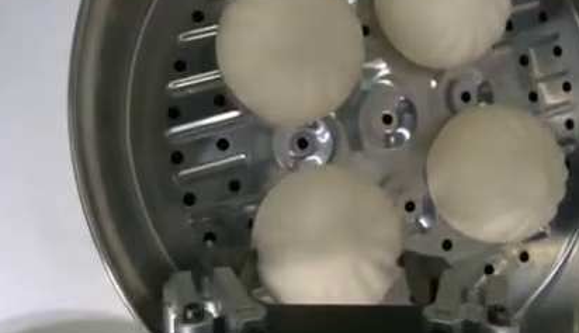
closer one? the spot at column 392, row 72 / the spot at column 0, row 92 The spot at column 392, row 72
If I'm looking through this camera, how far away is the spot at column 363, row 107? 25.6 cm
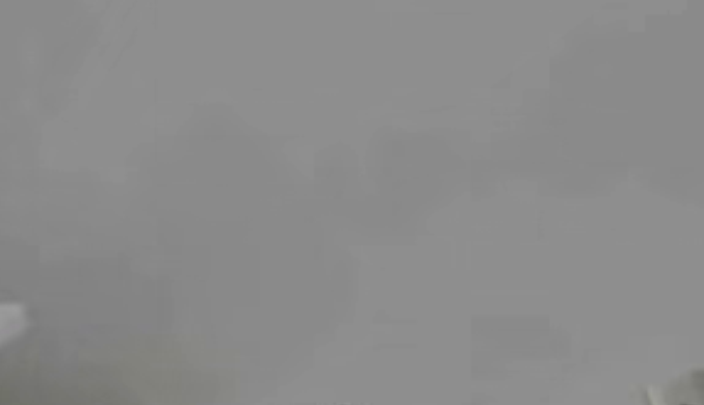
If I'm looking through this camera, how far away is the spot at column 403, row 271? 69.0 cm
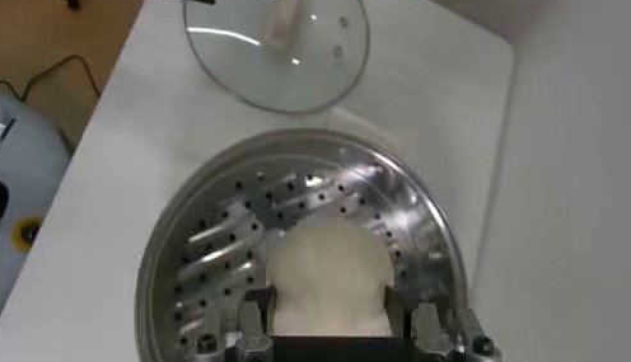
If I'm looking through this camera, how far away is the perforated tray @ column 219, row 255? 39.9 cm
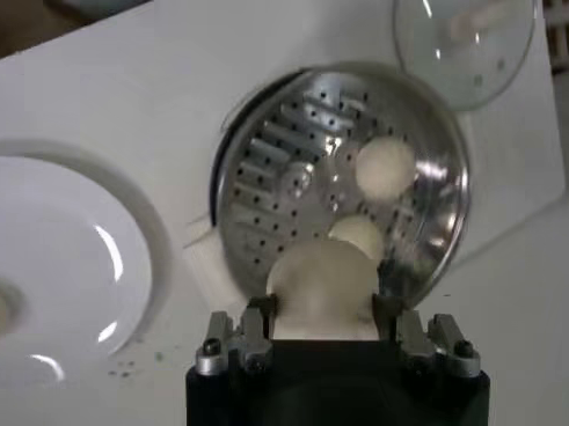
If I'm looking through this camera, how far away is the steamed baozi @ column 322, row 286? 22.9 cm
